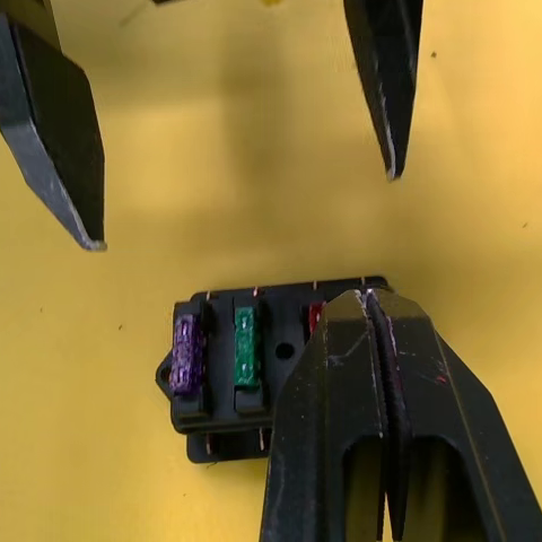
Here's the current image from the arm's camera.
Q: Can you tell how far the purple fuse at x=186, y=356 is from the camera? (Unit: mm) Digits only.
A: 122
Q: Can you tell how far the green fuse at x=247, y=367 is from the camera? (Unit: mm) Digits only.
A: 121
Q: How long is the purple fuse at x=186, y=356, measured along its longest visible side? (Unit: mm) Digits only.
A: 22
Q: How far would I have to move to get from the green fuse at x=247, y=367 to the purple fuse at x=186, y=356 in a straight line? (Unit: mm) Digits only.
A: 17
